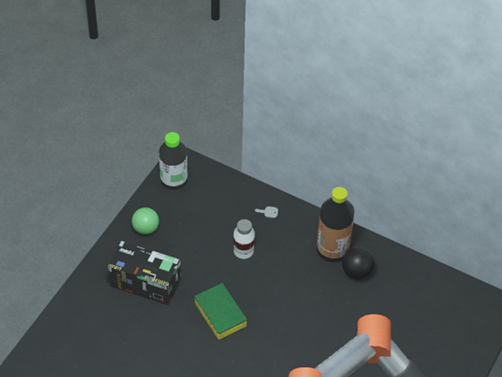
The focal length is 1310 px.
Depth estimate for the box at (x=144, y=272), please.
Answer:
Approx. 2.64 m.
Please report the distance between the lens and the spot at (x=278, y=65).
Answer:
Approx. 3.13 m.
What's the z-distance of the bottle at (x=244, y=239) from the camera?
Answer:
Approx. 2.70 m.
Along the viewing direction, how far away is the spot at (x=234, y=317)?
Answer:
Approx. 2.63 m.
